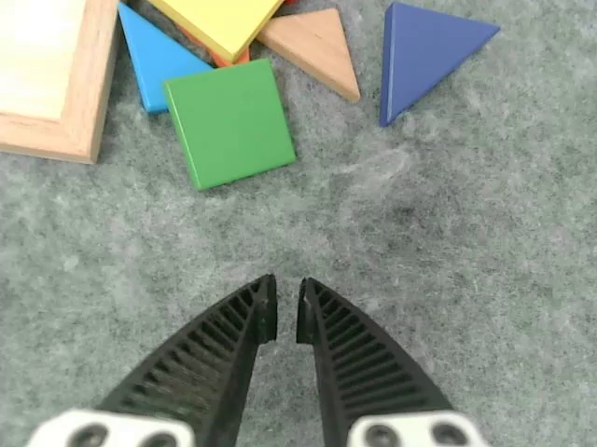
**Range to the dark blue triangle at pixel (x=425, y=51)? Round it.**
Roughly 16 centimeters

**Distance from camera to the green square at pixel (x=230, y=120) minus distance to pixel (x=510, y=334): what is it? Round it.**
Roughly -2 centimeters

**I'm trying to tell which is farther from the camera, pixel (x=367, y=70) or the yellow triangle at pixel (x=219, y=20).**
Pixel (x=367, y=70)

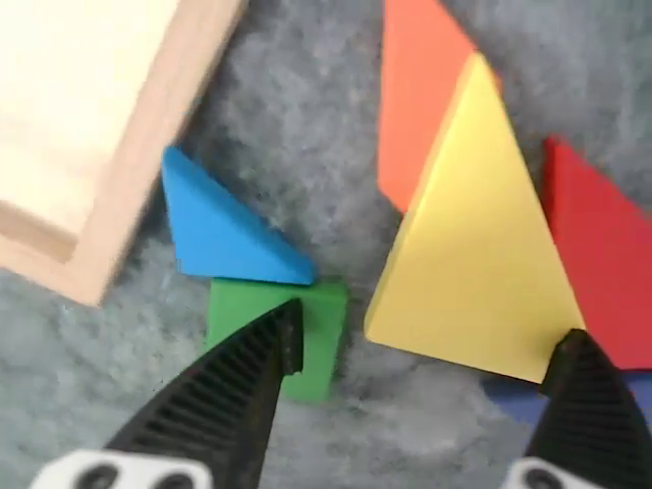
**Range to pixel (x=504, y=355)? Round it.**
Roughly 11 centimeters

